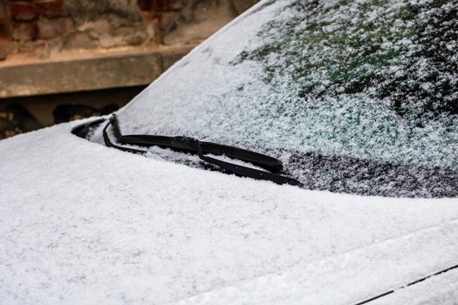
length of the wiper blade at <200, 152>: 0.55 m
